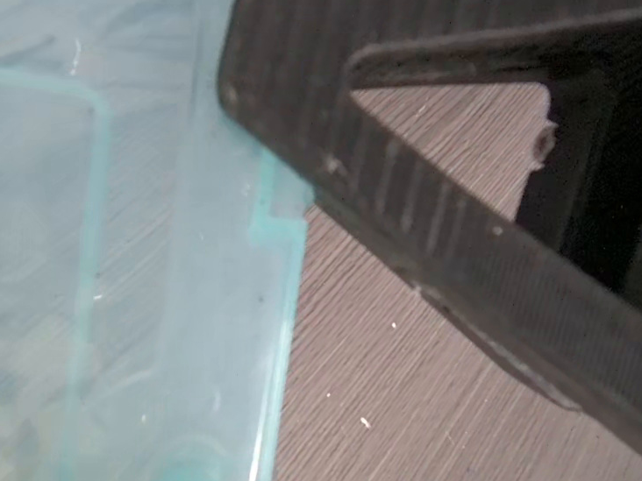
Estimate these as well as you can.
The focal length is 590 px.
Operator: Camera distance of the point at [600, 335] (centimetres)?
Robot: 6.7
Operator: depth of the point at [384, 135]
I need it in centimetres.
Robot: 7.1
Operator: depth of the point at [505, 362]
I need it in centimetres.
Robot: 7.4
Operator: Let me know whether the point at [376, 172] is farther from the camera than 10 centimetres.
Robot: no
